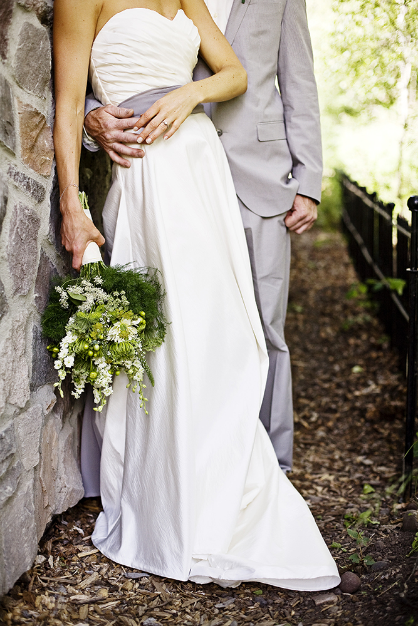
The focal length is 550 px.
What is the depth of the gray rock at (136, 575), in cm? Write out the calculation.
Opposite edges: (123, 575), (149, 575)
Actual size ≈ 9.8 cm
Size in pixels = 149 - 123 = 26 px
Depth = focal length * actual size / size in pixels = 550 * 9.8 / 26 = 207.3 cm
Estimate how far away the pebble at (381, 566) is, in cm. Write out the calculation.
Opposite edges: (371, 568), (388, 563)
Actual size ≈ 6.9 cm
Size in pixels = sqrt((388 - 371)^2 + (568 - 563)^2) = 18 px
Depth = focal length * actual size / size in pixels = 550 * 6.9 / 18 = 210.8 cm
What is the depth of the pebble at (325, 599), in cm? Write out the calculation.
Opposite edges: (312, 600), (338, 597)
Actual size ≈ 9.1 cm
Size in pixels = sqrt((338 - 312)^2 + (600 - 597)^2) = 26 px
Depth = focal length * actual size / size in pixels = 550 * 9.1 / 26 = 192.5 cm
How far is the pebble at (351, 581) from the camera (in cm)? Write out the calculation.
Opposite edges: (350, 571), (350, 593)
Actual size ≈ 7.9 cm
Size in pixels = 593 - 571 = 22 px
Depth = focal length * actual size / size in pixels = 550 * 7.9 / 22 = 197.5 cm
